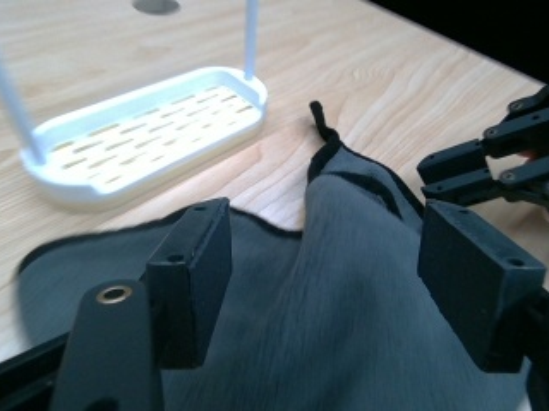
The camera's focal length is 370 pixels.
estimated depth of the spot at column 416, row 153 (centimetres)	29.8
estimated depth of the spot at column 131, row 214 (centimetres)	22.8
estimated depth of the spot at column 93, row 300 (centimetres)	6.7
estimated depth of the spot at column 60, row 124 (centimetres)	23.6
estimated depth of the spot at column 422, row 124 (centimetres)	32.5
